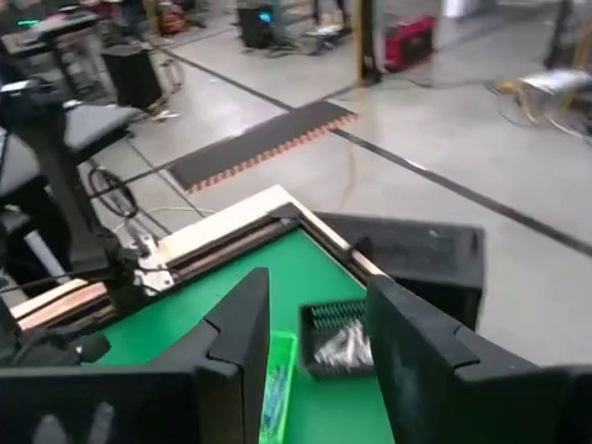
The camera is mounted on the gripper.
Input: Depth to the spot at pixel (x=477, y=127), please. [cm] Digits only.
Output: 270.7
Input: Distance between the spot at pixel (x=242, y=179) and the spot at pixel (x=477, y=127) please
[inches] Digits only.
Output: 63.5
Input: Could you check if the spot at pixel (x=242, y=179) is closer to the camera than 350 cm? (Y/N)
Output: Y
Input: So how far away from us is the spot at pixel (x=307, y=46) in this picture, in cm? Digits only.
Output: 446.0
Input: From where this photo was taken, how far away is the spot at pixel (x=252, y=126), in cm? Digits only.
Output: 322.0
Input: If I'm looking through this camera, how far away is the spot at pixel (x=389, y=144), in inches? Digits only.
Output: 105.6
